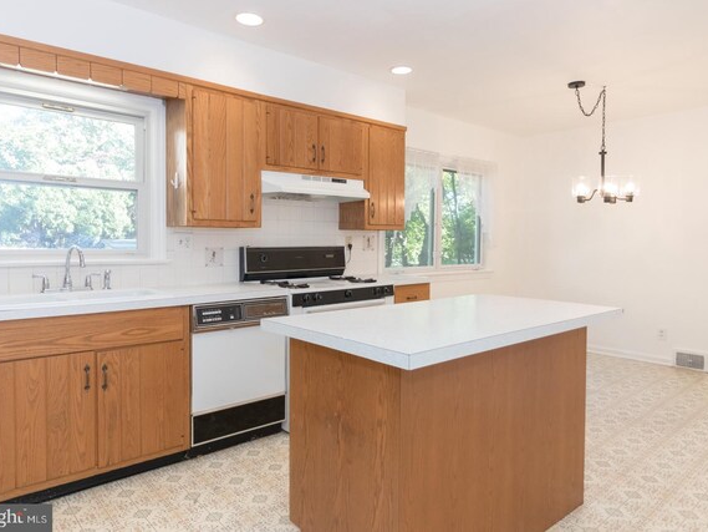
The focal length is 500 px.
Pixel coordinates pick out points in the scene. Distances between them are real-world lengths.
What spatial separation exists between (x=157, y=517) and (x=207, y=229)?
187 cm

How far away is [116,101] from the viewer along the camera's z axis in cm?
311

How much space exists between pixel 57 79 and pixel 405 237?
3.27 metres

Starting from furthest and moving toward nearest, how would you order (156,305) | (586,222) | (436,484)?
(586,222) > (156,305) > (436,484)

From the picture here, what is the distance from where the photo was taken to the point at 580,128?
573 centimetres

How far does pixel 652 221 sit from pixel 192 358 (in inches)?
188

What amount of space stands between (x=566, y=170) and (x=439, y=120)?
5.72 feet

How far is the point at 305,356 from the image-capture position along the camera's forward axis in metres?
2.08

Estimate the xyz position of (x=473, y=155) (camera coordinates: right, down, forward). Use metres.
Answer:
(1.38, -1.27, 5.71)

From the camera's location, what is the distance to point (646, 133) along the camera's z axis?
17.0ft

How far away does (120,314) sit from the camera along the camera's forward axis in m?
2.60

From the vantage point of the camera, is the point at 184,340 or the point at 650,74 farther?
the point at 650,74

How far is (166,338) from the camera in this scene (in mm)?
2787

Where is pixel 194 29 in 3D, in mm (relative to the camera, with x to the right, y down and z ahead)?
(-1014, -1508, 3204)

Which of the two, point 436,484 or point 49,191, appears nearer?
point 436,484

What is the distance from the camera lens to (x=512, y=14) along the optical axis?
9.58 feet

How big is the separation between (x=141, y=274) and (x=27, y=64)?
1.30m

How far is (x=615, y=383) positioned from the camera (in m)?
4.46

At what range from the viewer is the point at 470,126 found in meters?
5.68

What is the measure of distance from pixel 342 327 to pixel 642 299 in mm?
4594

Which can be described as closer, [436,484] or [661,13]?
[436,484]

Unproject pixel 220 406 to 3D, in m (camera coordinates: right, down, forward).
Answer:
(-0.80, 0.85, 3.02)

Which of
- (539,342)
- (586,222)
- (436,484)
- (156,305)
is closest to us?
(436,484)
